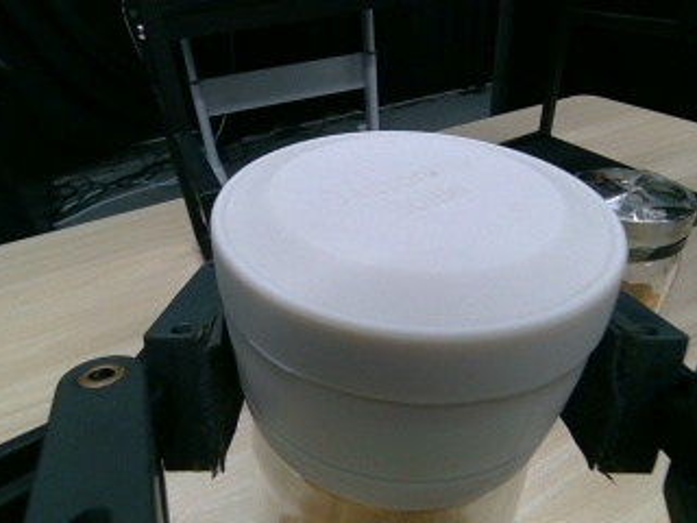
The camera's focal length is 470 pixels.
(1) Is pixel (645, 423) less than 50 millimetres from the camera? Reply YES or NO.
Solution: NO.
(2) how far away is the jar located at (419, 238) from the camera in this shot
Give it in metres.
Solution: It's roughly 0.063 metres from the lens.
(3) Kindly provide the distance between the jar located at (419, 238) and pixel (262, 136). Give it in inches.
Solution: My estimate is 91.4 inches.
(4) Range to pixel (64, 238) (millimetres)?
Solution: 443 millimetres.
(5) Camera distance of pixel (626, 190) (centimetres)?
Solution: Depth: 22.3 centimetres.
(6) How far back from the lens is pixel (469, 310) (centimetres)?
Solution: It's roughly 5.3 centimetres from the lens.
